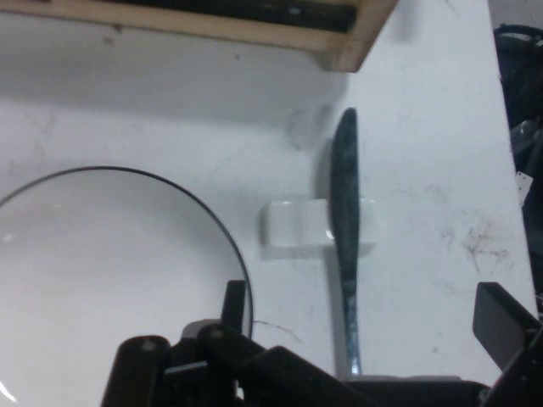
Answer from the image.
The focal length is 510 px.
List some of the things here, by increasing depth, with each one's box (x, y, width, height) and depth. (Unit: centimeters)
- wooden box: [0, 0, 398, 72], 30.2 cm
- silver table knife: [329, 108, 32, 268], 31.8 cm
- white plate: [0, 167, 249, 240], 32.1 cm

